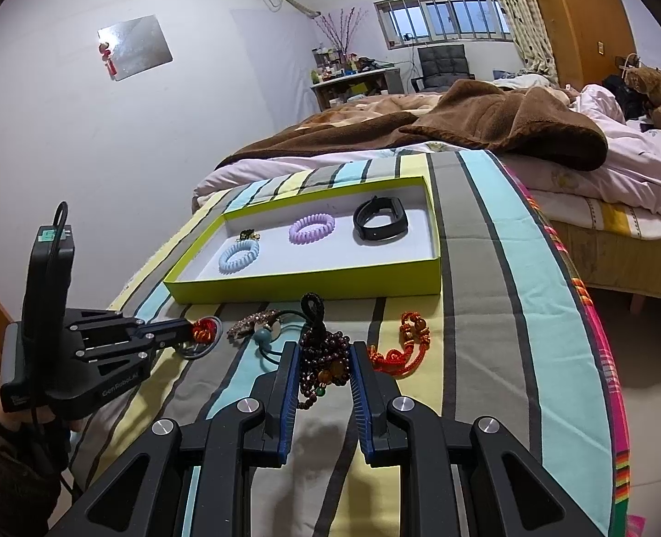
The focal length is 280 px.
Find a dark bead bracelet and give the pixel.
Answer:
[324,357]

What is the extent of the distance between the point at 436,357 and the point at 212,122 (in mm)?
1810

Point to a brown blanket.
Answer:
(484, 114)

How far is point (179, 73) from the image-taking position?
1206 millimetres

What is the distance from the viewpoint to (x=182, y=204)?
140.0cm

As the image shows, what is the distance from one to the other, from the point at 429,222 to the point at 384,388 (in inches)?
8.83

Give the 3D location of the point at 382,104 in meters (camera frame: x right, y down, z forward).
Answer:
(0.242, -0.751, 1.126)

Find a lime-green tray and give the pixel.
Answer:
(305, 287)

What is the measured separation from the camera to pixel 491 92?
1.966 ft

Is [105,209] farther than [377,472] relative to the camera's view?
Yes

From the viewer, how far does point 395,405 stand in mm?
74

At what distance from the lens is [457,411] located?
5.12 inches

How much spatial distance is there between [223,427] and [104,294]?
146.0cm

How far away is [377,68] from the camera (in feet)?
6.354

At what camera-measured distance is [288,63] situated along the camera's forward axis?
1954 millimetres

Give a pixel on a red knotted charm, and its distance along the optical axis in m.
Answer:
[409,339], 0.176 m

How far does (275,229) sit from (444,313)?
0.795ft

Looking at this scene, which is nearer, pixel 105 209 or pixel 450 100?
pixel 450 100

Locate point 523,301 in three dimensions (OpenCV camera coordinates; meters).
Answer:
(0.138, 0.022, 0.167)

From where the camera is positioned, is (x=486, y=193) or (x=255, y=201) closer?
(x=486, y=193)

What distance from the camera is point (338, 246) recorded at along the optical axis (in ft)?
0.937
